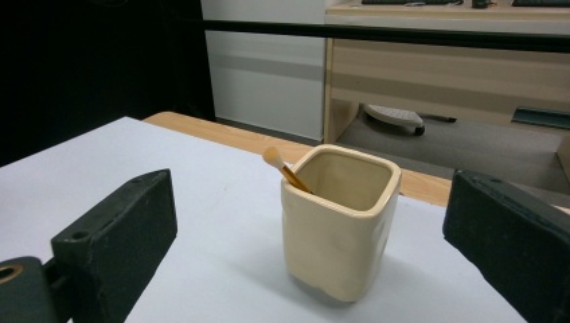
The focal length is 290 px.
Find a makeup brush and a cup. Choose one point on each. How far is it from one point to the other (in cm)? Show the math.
Makeup brush: at (272, 158), depth ≈ 21.0 cm
Cup: at (338, 218), depth ≈ 20.1 cm
Gap across the image ≈ 6.2 cm
Depth gap = 21.0 - 20.1 = 0.9 cm
Straight-line distance = √(gap across the image² + depth gap²) = √(6.2² + 0.9²) = 6.3 cm
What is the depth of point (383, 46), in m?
1.25
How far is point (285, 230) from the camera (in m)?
0.24
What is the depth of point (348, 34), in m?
1.01
